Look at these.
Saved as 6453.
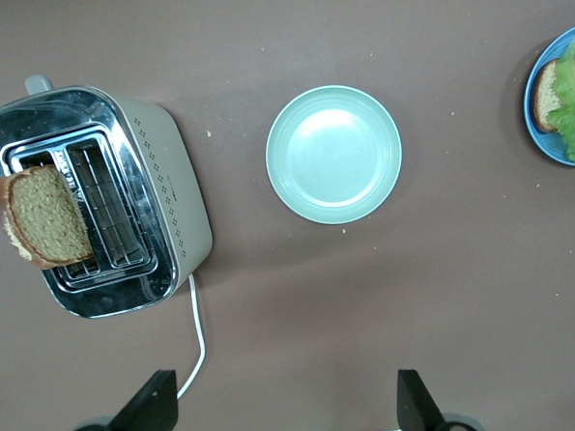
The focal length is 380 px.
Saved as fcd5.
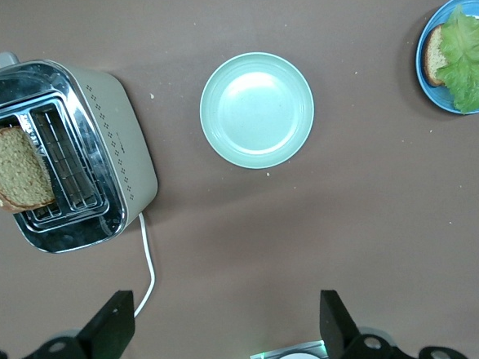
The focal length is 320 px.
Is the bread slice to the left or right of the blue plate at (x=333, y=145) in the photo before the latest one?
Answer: Left.
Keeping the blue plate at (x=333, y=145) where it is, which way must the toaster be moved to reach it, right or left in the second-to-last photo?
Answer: Right.
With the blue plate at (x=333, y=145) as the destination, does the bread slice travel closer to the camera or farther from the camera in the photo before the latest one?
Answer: Farther.
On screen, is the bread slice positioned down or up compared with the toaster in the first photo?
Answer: Down.
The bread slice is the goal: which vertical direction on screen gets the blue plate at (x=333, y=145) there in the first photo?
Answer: Down.
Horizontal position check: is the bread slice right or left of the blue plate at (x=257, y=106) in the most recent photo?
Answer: Left.
